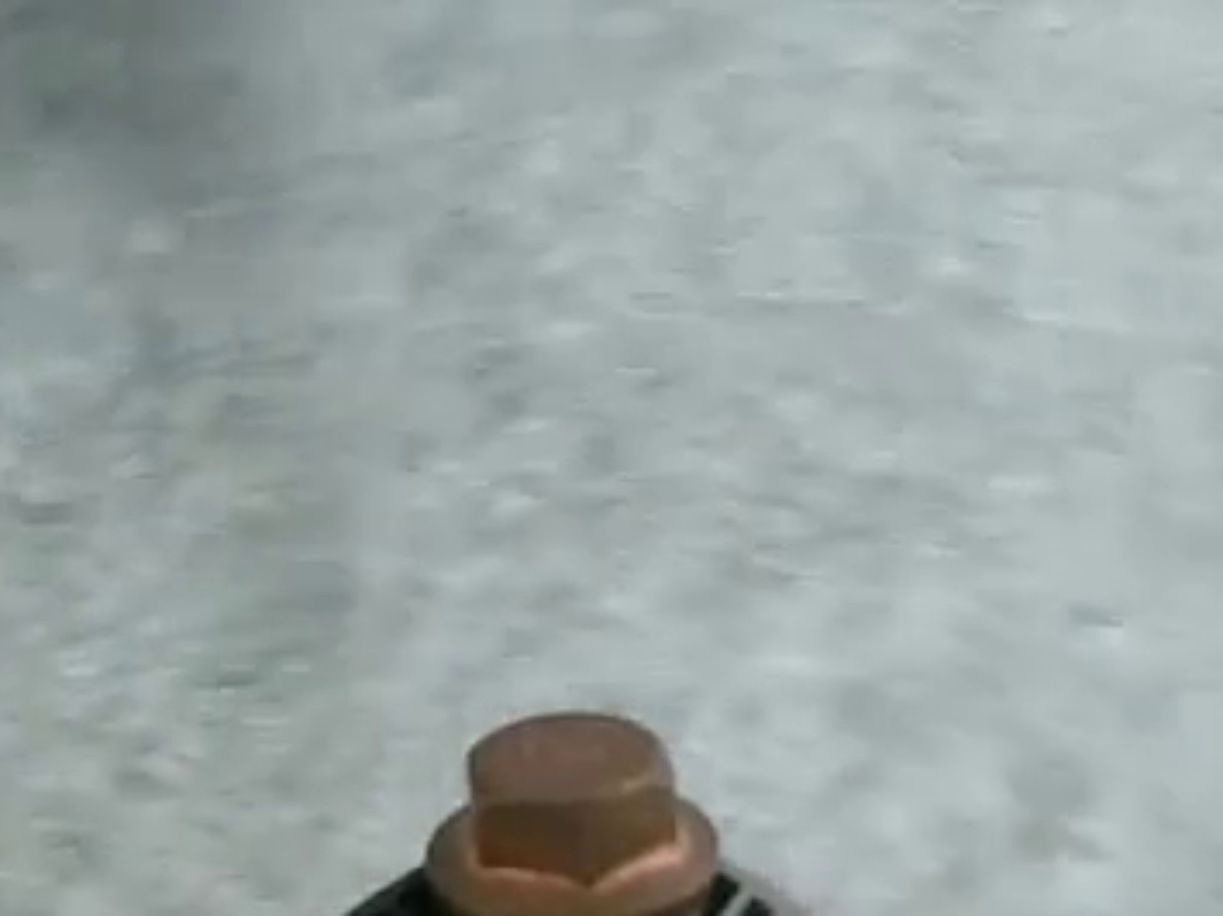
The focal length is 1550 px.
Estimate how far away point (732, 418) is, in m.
0.216
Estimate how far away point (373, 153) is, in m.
0.208
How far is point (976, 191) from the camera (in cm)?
21.8
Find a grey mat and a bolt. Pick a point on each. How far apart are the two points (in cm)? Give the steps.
Grey mat: at (1073, 335), depth ≈ 22.1 cm
Bolt: at (577, 817), depth ≈ 11.4 cm
Gap in the image plane ≈ 8.7 cm
Depth gap = 22.1 − 11.4 = 10.7 cm
Total distance = √(gap in the image plane² + depth gap²) = √(8.7² + 10.7²) = 13.8 cm
